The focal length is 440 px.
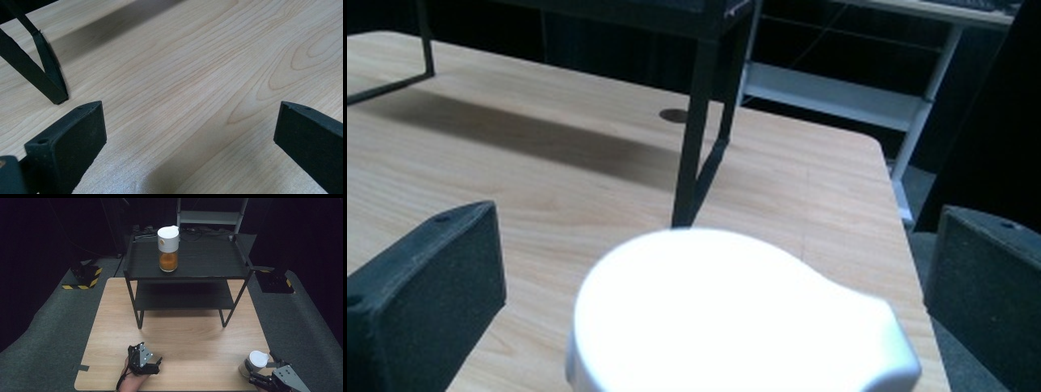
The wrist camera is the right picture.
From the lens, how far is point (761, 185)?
36.7cm

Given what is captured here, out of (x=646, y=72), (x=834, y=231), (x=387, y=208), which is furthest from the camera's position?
(x=646, y=72)

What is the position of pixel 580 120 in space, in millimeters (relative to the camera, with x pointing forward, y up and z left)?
(426, 75, 113)

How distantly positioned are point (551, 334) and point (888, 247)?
0.760ft

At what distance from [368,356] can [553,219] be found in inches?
9.17

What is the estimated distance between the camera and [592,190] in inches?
12.53

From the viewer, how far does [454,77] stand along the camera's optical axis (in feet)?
1.563

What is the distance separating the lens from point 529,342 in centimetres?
19.9

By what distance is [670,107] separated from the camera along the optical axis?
50.0 cm

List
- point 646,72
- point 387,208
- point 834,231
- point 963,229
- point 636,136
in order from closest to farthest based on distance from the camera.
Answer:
1. point 963,229
2. point 387,208
3. point 834,231
4. point 636,136
5. point 646,72

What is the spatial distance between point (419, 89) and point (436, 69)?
0.072m

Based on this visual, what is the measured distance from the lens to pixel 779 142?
1.491 ft

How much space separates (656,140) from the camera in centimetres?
41.4

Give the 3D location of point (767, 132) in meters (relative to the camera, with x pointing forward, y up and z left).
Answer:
(0.472, 0.068, -0.078)

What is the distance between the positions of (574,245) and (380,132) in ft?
0.708

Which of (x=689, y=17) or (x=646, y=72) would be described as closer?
(x=689, y=17)

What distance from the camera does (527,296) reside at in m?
0.223

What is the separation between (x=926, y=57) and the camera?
1.494m

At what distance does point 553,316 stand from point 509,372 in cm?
3.5

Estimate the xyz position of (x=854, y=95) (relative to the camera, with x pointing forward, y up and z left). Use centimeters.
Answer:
(142.9, 32.2, -51.4)

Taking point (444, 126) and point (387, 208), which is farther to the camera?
point (444, 126)

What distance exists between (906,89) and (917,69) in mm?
73
